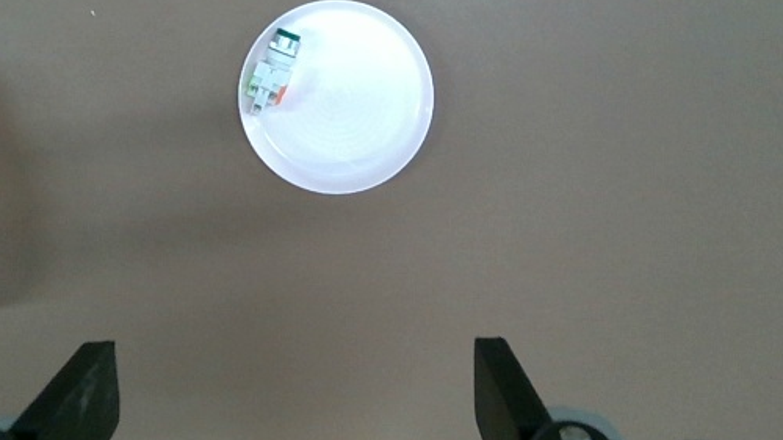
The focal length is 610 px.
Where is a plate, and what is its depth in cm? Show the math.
Position in the image: (351, 119)
Endpoints: (238, 97), (432, 97)
Apparent span = 432 - 238 = 194 px
Physical span ≈ 18.4 cm
Depth = focal length * physical span / apparent span = 610 * 18.4 / 194 = 57.9 cm
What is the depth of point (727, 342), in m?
0.61
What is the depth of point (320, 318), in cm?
62.6
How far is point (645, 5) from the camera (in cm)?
56.3
